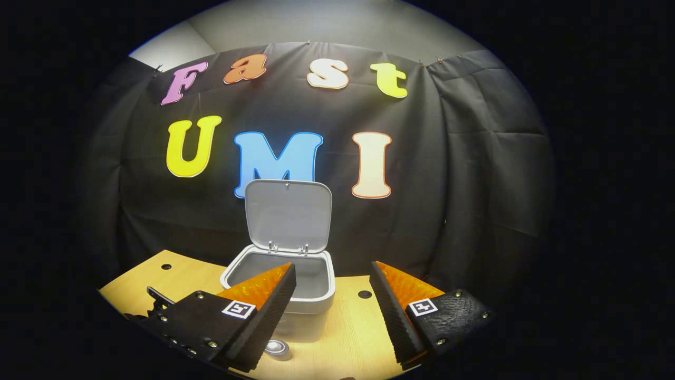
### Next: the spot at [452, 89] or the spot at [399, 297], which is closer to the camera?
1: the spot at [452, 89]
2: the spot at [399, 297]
2: the spot at [399, 297]

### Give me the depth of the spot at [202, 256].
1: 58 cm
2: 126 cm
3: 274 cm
1: 58 cm

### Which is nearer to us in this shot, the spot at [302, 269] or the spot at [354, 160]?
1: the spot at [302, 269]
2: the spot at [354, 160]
1: the spot at [302, 269]

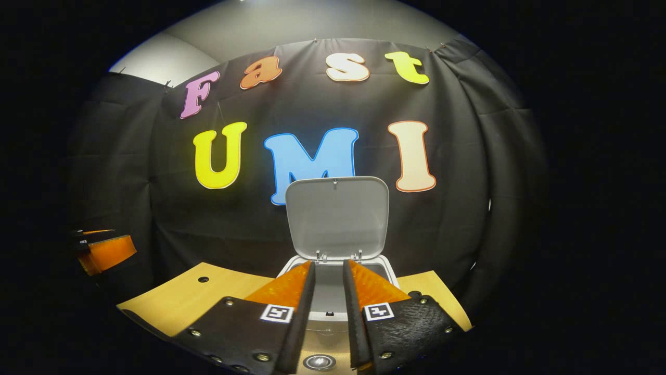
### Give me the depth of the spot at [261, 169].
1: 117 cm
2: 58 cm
2: 58 cm

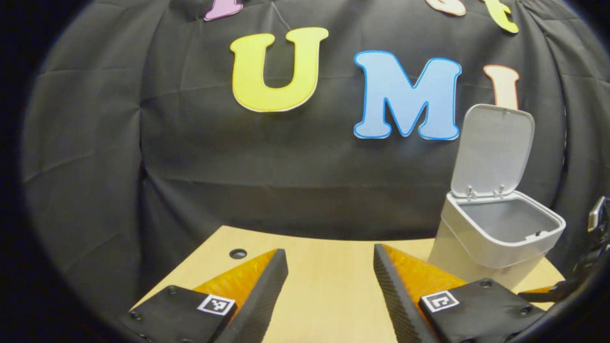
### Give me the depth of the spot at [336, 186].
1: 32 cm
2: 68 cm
2: 68 cm

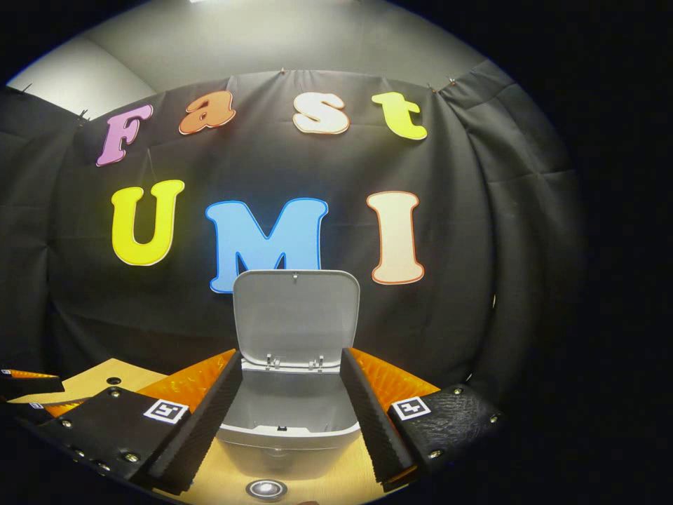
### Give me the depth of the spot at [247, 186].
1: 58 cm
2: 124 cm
1: 58 cm

